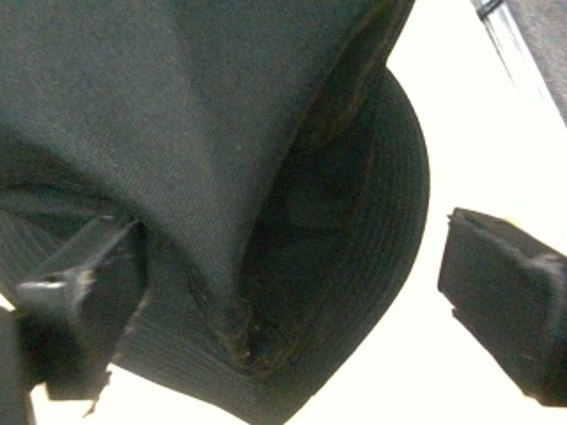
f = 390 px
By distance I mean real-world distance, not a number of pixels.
A straight line from the spot at column 424, row 319 to the spot at column 484, row 147 would be 187 millimeters long.
From the look of it, the spot at column 481, row 183 is 405 millimeters from the camera.
Along the camera's viewing axis, the spot at column 424, row 319 is 374 millimeters out.
The spot at column 484, row 105 sits 418 millimeters from the camera.
